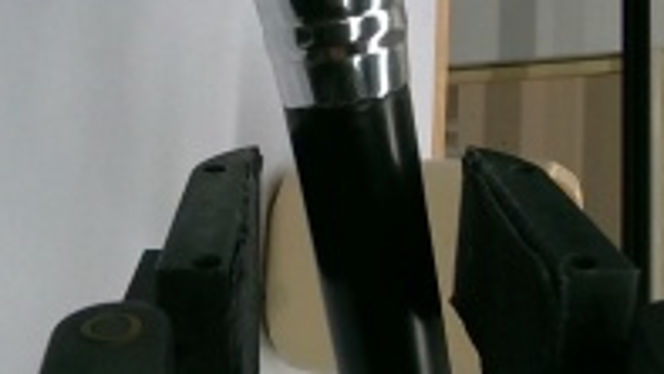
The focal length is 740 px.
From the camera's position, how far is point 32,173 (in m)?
0.188

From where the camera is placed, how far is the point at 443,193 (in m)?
0.257

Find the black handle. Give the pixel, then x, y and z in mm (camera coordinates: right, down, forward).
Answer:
[348, 180], at (2, -1, 80)

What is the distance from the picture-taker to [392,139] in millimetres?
80

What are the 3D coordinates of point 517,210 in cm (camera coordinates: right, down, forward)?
(2.0, 0.2, 7.8)

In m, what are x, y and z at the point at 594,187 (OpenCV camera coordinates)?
(0.497, -0.001, 1.411)

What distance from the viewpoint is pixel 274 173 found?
301 millimetres

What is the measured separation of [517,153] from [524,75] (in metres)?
0.157

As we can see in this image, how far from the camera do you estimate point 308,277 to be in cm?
27.7

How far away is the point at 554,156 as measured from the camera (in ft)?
4.776

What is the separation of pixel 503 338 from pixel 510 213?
1.3cm

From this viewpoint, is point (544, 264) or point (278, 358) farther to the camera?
point (278, 358)

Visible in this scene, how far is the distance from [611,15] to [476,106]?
1.023 feet

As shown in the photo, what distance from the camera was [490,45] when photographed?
1518 mm

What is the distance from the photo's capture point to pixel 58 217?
0.197m

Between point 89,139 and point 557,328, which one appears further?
point 89,139

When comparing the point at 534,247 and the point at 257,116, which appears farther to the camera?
the point at 257,116

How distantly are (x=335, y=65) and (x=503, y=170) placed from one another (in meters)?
0.024
